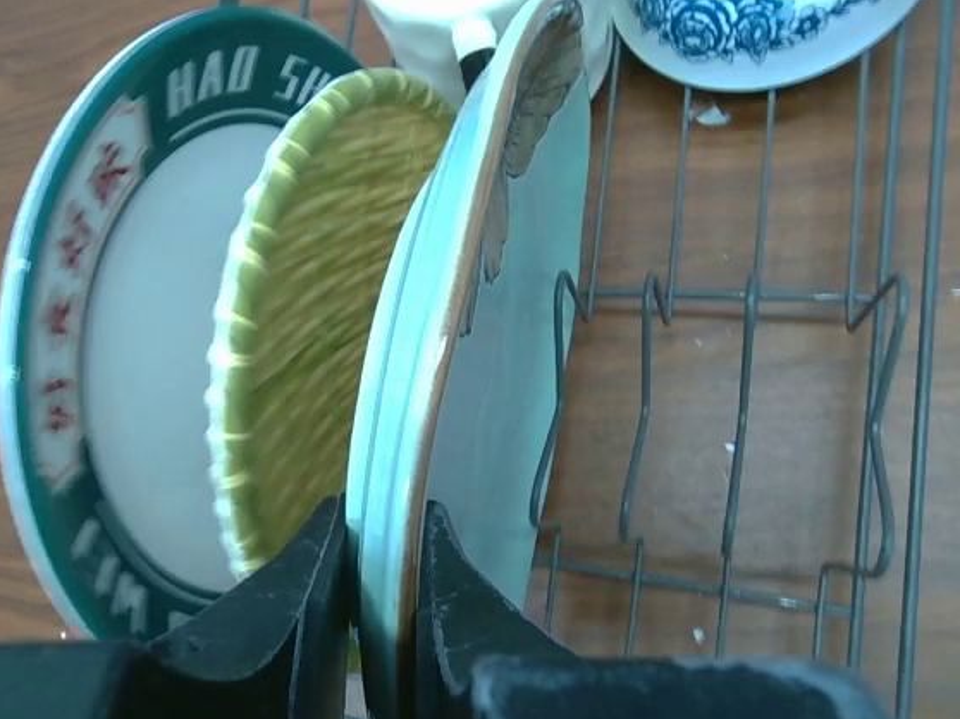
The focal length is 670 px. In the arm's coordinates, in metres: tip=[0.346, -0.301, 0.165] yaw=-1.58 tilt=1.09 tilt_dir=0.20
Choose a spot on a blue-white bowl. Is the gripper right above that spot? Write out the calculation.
Blue-white bowl: at (706, 40)
Where the gripper would land: (525, 537)
Error right in the picture ≈ 0.084 m
Error up in the picture ≈ 0.177 m
Picture right, in the arm's axes = (cos(yaw), sin(yaw)) = (cos(-1.58), sin(-1.58)) = (-0.009, -1.000)
Picture up, in the arm's axes = (-sin(yaw), cos(yaw)) = (1.000, -0.009)
Move = error right × picture right + error up × picture up = 0.084 × (-0.009, -1.000) + 0.177 × (1.000, -0.009) = (0.176, -0.086) m
Target = tip + move = (0.346, -0.301) + (0.176, -0.086) = (0.522, -0.387) m
Distance to move = √(0.176² + (-0.086)²) = 0.196 m
Lined up (within 0.02 m)? 0.196 ≥ 0.02, so no
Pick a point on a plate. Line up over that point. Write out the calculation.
Plate: at (147, 165)
Where the gripper would land: (525, 537)
Error right in the picture ≈ -0.050 m
Error up in the picture ≈ 0.082 m
Picture right, in the arm's axes = (cos(yaw), sin(yaw)) = (cos(-1.58), sin(-1.58)) = (-0.009, -1.000)
Picture up, in the arm's axes = (-sin(yaw), cos(yaw)) = (1.000, -0.009)
Move = error right × picture right + error up × picture up = -0.050 × (-0.009, -1.000) + 0.082 × (1.000, -0.009) = (0.082, 0.049) m
Target = tip + move = (0.346, -0.301) + (0.082, 0.049) = (0.428, -0.252) m
Distance to move = √(0.082² + 0.049²) = 0.096 m
Lined up already (within 0.02 m)? 0.096 ≥ 0.02, so no
